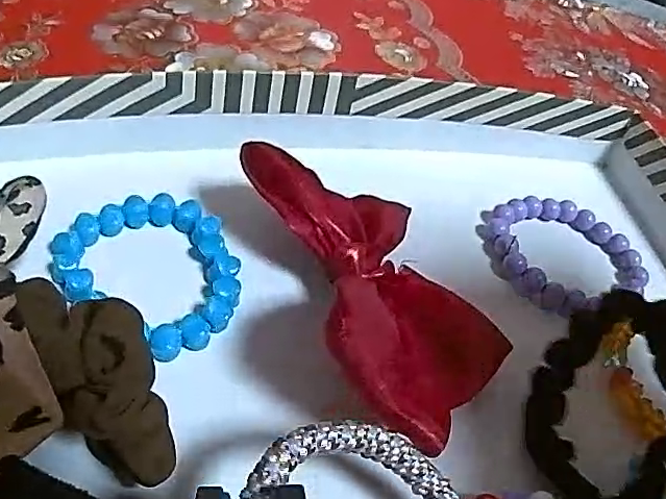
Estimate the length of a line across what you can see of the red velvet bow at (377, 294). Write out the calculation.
Physical span ≈ 9.9 cm
Opposite edges: (264, 144), (461, 406)
Apparent span = √((461 - 264)² + (406 - 144)²) = 328 px
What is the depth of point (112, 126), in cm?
22.7
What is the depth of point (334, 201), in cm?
21.2
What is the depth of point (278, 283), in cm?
20.9
